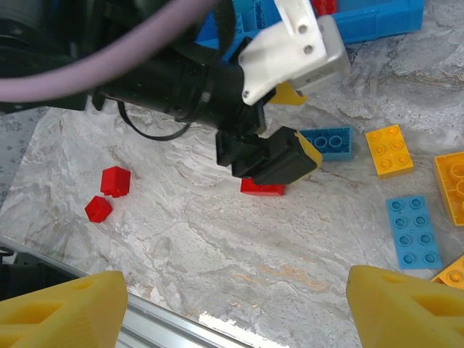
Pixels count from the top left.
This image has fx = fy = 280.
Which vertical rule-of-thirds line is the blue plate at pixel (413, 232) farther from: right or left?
Left

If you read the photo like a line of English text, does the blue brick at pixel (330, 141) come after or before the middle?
After

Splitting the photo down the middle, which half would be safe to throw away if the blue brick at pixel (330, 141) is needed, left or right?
Left

